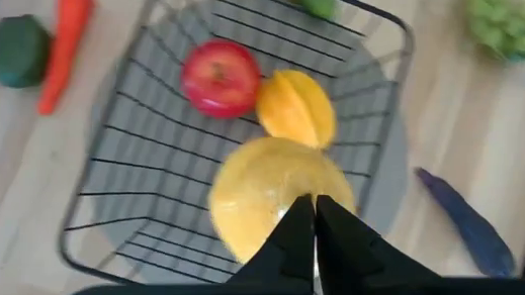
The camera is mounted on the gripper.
Is the red tomato @ (221, 73)'s width bigger than 4.3 cm?
a: No
b: Yes
b
